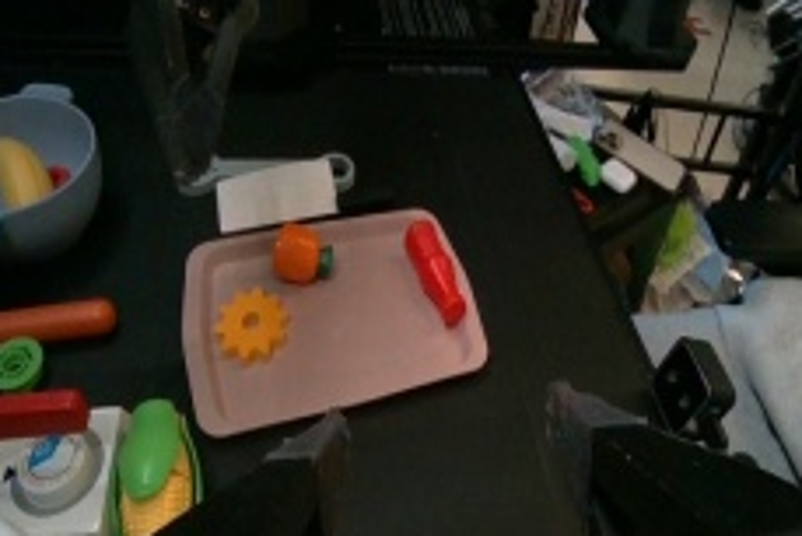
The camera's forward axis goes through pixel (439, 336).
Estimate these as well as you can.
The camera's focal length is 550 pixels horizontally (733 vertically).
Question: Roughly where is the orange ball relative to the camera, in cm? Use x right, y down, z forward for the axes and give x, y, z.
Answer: (-11.2, -5.3, 45.2)

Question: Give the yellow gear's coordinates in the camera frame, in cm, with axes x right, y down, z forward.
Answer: (-15.1, -0.8, 43.7)

